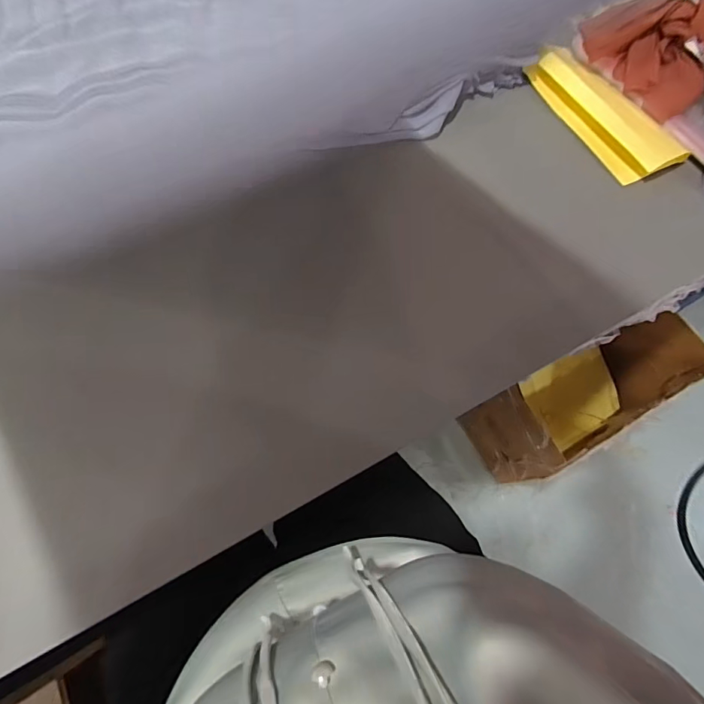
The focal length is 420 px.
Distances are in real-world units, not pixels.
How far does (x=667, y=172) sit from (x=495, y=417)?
54.8cm

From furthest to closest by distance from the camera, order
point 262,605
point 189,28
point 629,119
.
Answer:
1. point 189,28
2. point 629,119
3. point 262,605

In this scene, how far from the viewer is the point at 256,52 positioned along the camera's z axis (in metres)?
0.828

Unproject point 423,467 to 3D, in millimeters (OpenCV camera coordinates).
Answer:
(167, 275, 1063)

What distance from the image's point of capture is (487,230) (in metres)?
0.526

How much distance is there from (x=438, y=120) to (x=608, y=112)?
0.734 ft

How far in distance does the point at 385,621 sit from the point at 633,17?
746 mm

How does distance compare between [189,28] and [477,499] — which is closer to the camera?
[189,28]

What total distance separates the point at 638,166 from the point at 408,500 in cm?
51.6

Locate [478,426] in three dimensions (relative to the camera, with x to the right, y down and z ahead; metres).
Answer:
(0.292, 0.169, 1.031)

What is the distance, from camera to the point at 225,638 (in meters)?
0.366

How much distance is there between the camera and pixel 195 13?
0.785 meters

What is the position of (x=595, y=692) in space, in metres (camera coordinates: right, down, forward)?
(0.096, 0.135, 0.186)

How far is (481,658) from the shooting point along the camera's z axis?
8.19 inches

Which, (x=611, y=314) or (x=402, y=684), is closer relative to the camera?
(x=402, y=684)

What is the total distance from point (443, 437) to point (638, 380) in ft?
1.643

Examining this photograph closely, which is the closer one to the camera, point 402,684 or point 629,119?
point 402,684

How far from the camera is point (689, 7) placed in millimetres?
555

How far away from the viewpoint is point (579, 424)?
1.119 m

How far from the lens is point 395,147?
0.521 meters

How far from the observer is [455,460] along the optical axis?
1.093m

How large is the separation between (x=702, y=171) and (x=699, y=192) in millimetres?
38

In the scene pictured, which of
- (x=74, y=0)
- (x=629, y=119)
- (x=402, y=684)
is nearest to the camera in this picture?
(x=402, y=684)
